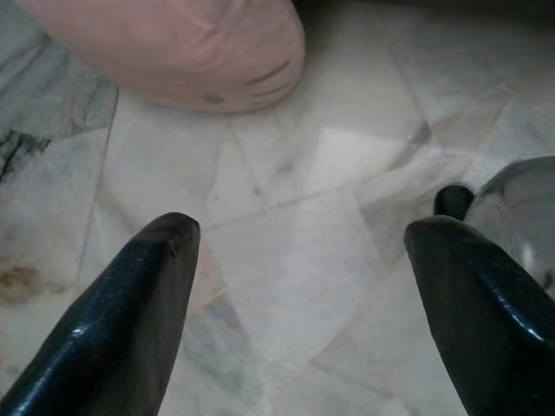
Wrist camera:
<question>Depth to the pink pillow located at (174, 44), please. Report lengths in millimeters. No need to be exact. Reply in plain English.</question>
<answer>I'd say 429 millimetres.</answer>
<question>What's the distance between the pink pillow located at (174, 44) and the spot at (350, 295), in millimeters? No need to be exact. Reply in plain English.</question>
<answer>Roughly 475 millimetres in a straight line.</answer>
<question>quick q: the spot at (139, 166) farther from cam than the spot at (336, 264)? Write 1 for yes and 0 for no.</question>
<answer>1</answer>
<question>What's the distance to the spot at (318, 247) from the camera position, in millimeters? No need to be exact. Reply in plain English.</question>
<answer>Somewhere near 631 millimetres.</answer>
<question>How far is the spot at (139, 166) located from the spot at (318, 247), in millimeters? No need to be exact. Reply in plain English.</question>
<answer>The distance is about 412 millimetres.</answer>
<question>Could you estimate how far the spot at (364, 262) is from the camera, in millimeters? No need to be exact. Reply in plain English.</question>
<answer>About 611 millimetres from the camera.</answer>
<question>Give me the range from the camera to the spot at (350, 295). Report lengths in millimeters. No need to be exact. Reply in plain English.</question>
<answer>It's 615 millimetres away.</answer>
